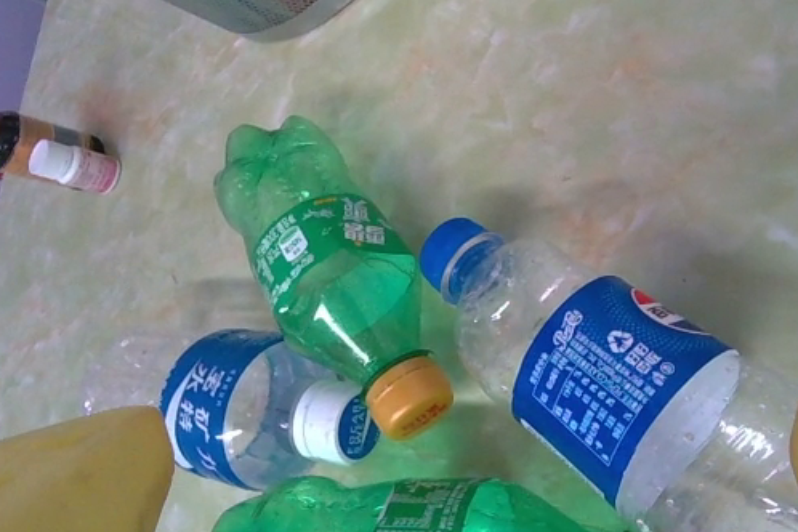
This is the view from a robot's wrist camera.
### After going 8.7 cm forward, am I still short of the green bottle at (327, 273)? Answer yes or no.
Yes

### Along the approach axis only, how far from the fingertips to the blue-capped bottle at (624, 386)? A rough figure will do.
Approx. 0.06 m

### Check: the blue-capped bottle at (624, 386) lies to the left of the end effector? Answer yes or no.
No

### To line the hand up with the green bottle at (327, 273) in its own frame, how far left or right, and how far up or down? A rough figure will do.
Left by 0.05 m, then down by 0.06 m

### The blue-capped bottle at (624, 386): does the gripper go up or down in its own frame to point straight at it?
Down

